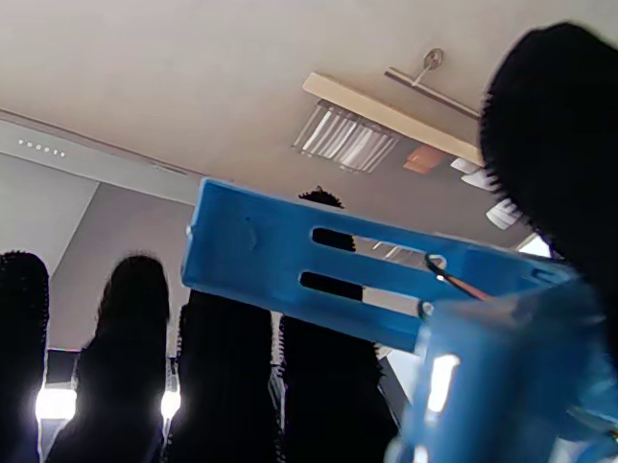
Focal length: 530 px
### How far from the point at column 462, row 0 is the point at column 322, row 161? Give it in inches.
approximately 11.6 inches

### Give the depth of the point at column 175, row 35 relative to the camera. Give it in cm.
approximately 60.6 centimeters

